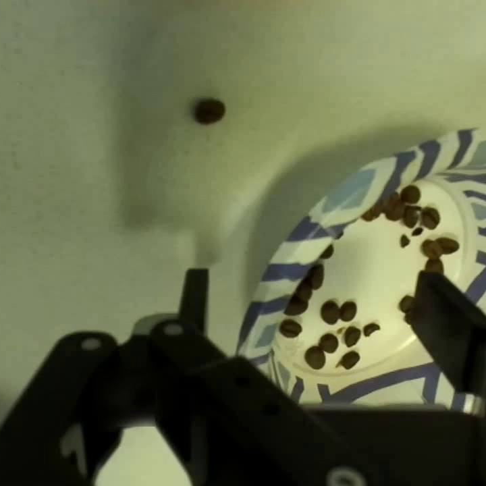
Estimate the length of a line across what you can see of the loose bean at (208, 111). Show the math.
Physical size ≈ 1.1 cm
Edge pixels: (189, 111), (225, 111)
Size in pixels = 225 - 189 = 36 px
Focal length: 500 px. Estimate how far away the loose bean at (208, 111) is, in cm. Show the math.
Depth = focal length × physical size / size in pixels = 500 × 1.1 / 36 = 15.3 cm
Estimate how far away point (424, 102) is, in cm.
18.5
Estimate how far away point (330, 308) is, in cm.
20.8
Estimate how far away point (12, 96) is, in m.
0.133
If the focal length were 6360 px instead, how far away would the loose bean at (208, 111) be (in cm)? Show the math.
Depth = focal length × physical size / size in pixels = 6360 × 1.1 / 36 = 194.3 cm
